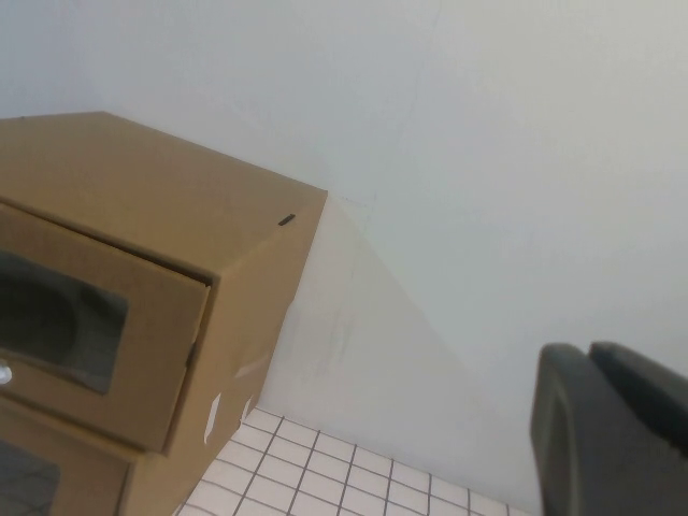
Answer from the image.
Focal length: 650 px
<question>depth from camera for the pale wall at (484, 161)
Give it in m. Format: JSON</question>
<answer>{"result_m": 0.686}</answer>
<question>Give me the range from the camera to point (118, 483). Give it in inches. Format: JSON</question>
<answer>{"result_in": 17.8}</answer>
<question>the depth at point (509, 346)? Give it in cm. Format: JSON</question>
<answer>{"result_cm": 73.6}</answer>
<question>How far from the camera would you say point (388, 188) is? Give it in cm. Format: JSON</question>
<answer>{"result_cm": 71.3}</answer>
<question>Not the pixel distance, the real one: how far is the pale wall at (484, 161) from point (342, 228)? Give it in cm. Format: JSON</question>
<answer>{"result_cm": 17.1}</answer>
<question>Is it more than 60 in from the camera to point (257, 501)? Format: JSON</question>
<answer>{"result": false}</answer>
